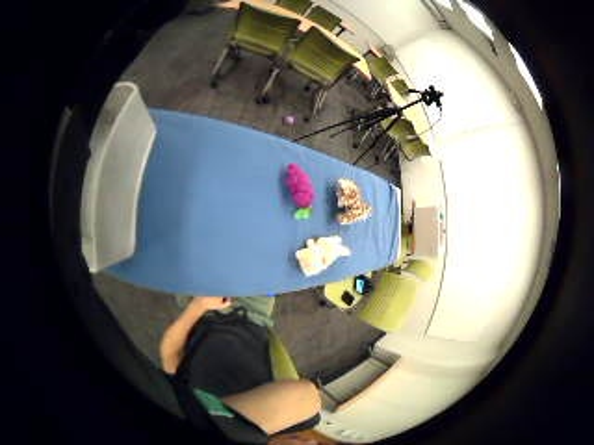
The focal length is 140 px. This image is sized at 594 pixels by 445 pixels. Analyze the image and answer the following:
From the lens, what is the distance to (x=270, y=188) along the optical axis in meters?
0.40

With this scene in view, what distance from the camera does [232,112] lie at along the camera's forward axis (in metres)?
1.03

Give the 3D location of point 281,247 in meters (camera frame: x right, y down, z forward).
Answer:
(-0.060, 0.098, 0.403)

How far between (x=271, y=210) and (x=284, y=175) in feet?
0.38

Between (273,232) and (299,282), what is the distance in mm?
188

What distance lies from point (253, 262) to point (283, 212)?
16.6cm

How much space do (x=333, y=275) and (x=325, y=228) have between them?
0.619 feet

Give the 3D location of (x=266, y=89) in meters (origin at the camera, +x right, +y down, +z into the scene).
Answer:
(-0.354, -1.256, 1.078)

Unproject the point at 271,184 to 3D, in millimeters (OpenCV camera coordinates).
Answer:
(-87, -87, 401)

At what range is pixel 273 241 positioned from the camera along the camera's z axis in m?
0.39

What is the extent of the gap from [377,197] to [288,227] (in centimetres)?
54.7

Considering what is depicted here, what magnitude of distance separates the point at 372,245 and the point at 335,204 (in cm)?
32.8

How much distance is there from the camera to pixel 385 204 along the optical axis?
0.74 metres

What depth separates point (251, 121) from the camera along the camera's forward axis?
1.13m

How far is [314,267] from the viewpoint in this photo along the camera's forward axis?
0.39 m

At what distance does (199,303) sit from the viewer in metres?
0.32

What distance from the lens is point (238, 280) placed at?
328 millimetres

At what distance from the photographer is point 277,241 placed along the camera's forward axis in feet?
1.31
